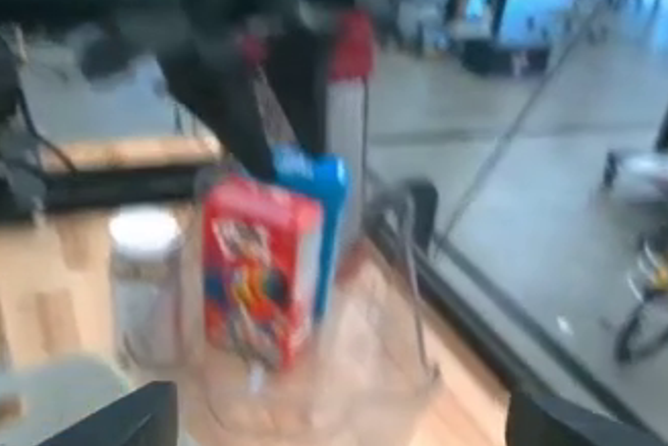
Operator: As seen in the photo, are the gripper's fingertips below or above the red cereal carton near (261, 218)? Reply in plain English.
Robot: In the photo, the gripper's fingertips are below the red cereal carton near (261, 218).
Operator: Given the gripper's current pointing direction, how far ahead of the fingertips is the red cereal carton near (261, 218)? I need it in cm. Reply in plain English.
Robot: The forward offset of the red cereal carton near (261, 218) from the gripper's fingertips along the gripper's axis is 33.2 cm.
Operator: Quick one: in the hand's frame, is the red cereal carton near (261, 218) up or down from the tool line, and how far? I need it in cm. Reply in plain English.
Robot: The gripper's vertical error to the red cereal carton near (261, 218), expressed in its own frame, is 5.0 cm down.
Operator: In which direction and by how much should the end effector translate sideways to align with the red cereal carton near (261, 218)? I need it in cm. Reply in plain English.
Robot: In the left-right direction, the red cereal carton near (261, 218) is displaced from the claw by 3.4 cm left.
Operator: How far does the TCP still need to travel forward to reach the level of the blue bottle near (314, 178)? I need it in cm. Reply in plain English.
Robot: The forward distance from the fingertips along the gripper's pointing direction to the blue bottle near (314, 178) is 37.4 cm.
